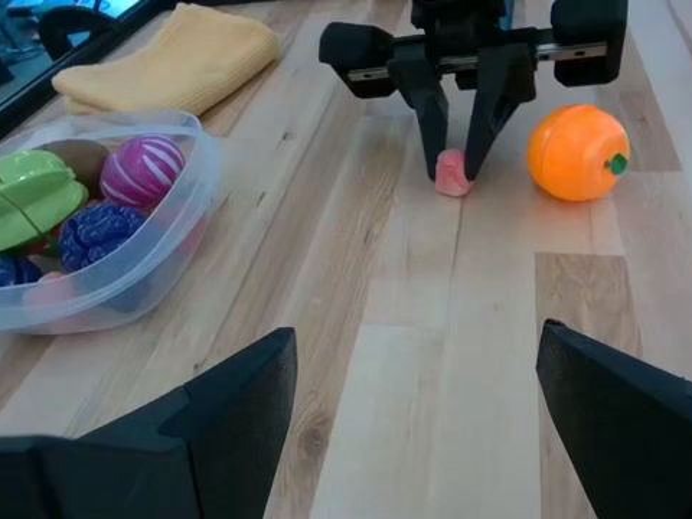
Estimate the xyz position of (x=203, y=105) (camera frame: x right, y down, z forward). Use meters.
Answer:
(-0.130, -0.141, 0.438)

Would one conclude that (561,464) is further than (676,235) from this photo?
No

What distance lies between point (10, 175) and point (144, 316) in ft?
0.355

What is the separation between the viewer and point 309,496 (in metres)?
0.195

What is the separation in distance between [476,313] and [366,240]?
0.280 feet

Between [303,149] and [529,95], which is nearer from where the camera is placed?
[529,95]

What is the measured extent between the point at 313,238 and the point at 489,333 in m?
0.127

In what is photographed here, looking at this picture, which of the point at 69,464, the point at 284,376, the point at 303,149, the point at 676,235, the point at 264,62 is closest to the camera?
the point at 69,464

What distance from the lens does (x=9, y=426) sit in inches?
9.63

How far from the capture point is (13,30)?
11.733 feet

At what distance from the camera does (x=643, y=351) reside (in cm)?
21.0

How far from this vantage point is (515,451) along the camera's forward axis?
0.191 meters

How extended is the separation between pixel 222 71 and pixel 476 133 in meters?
0.282

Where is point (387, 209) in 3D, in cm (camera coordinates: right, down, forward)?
(2.8, -3.3, 30.9)

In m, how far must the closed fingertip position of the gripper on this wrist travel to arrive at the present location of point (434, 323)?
0.138

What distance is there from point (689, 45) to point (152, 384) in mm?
491

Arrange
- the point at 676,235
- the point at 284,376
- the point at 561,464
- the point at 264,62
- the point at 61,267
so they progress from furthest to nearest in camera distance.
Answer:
the point at 264,62, the point at 61,267, the point at 676,235, the point at 561,464, the point at 284,376

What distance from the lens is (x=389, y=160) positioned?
1.136 feet

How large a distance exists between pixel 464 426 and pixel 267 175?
0.778ft

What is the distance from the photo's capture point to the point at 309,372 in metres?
0.235

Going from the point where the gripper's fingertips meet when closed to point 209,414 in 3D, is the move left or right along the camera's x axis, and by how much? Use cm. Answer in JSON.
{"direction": "left", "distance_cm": 3.5}

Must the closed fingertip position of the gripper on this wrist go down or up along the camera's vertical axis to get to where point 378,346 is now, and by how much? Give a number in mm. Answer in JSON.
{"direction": "down", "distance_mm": 24}

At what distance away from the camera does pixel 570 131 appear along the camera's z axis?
0.257 meters

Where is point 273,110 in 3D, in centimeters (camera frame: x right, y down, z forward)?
(-6.5, -13.5, 42.9)

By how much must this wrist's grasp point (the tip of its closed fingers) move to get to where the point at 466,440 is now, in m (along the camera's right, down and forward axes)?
(0.036, 0.058, 0.090)

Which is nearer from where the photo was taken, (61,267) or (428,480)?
(428,480)

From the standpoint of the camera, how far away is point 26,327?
0.812 ft
